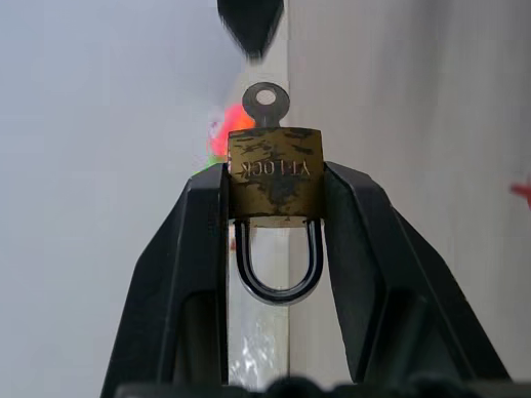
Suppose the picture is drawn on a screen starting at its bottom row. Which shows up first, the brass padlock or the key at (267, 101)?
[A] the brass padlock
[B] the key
A
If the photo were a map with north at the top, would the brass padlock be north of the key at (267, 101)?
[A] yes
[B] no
B
